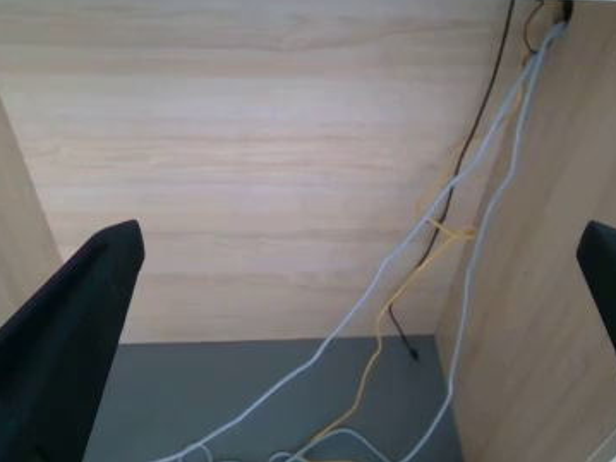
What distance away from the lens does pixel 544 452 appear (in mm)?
787

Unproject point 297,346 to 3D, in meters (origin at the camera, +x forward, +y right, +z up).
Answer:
(1.233, -0.018, -0.249)

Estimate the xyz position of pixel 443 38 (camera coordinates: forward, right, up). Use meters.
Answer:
(0.805, 0.189, 0.262)

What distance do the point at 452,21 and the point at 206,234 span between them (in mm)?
528

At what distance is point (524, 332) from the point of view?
850 millimetres

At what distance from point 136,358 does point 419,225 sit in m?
0.643

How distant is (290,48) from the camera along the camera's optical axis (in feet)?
2.650

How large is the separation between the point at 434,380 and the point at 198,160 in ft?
2.165

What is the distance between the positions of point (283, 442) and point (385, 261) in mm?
396

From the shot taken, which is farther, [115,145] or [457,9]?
[115,145]

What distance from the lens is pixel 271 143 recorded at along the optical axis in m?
0.907

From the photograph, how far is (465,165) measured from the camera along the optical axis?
934mm

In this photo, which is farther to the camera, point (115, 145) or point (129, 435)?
point (129, 435)

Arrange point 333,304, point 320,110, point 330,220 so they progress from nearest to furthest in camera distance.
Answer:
point 320,110, point 330,220, point 333,304

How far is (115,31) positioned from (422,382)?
0.854m

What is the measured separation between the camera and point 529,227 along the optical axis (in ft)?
2.730

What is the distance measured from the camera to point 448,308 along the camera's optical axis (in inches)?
46.37

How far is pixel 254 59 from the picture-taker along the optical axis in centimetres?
81.5

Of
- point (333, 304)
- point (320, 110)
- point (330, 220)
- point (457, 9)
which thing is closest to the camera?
point (457, 9)

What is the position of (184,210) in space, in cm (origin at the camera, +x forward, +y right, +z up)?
(99.0, -20.5, 3.2)

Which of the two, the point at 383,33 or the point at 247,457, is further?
the point at 247,457

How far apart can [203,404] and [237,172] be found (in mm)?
489

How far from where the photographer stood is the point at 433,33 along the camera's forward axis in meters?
0.801
